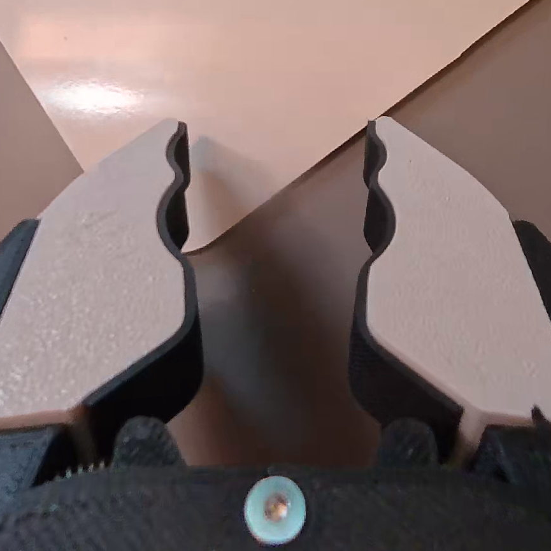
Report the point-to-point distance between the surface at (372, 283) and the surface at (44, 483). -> Straight line: 0.050 m.
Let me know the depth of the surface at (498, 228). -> Somewhere near 0.091 m.
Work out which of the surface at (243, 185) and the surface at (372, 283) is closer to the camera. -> The surface at (372, 283), by the look of it.
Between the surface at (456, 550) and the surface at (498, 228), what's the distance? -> Straight line: 0.055 m.
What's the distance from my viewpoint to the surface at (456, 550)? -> Approximately 0.054 m.
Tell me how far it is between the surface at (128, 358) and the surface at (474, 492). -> Estimated: 0.044 m.
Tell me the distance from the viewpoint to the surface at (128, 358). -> Depth: 0.073 m.
